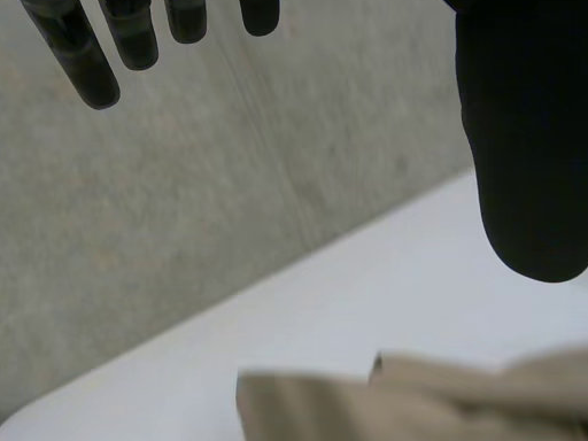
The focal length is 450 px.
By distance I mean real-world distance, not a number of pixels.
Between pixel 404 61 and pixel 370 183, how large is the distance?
21.9cm

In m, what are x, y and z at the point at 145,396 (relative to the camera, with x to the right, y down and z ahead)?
(-0.188, 0.223, 0.567)

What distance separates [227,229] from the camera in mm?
730

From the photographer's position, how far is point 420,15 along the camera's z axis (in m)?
0.775

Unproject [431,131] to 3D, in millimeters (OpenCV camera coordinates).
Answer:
(248, -162, 824)

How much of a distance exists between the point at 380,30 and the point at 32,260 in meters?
0.660

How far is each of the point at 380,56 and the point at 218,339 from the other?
529 mm

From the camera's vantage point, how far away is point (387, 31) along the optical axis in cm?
76.0

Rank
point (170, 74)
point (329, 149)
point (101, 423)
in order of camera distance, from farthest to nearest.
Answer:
point (329, 149), point (170, 74), point (101, 423)

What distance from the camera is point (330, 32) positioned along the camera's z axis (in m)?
0.727

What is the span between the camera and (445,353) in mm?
453

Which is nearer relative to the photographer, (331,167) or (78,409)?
(78,409)

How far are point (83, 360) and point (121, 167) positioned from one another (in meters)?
0.307

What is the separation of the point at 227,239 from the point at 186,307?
129mm

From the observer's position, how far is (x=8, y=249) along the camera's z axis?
628 mm

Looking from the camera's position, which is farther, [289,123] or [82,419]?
[289,123]

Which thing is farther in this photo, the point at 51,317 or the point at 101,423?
the point at 51,317

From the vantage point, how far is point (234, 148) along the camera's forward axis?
710 mm

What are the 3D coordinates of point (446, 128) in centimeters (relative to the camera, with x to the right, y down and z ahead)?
(27.8, -17.0, 83.3)

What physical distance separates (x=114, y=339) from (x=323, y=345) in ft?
1.197

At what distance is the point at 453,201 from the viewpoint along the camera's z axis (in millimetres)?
767

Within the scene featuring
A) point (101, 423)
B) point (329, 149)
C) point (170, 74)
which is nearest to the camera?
point (101, 423)

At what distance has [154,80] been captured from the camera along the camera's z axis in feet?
2.135
